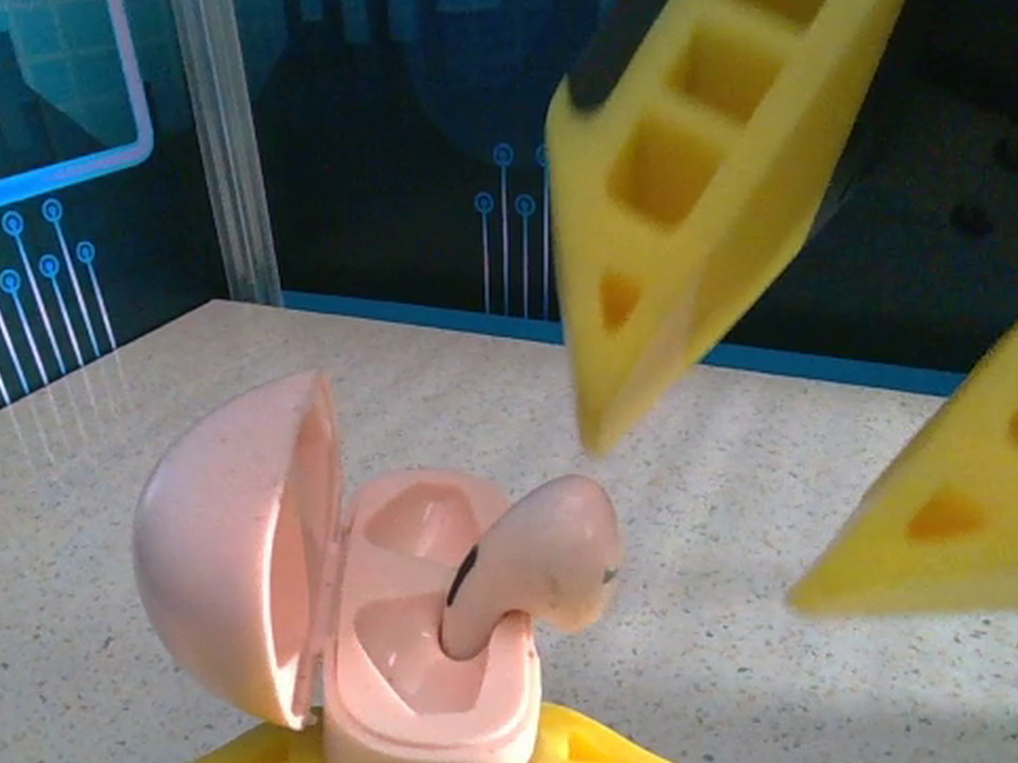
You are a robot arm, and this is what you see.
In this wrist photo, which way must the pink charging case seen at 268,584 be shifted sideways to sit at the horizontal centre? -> right
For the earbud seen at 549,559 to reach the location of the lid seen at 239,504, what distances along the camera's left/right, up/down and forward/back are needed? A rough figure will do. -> left 3 centimetres / up 1 centimetre / back 0 centimetres
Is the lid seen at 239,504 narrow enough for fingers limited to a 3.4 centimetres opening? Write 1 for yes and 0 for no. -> 1
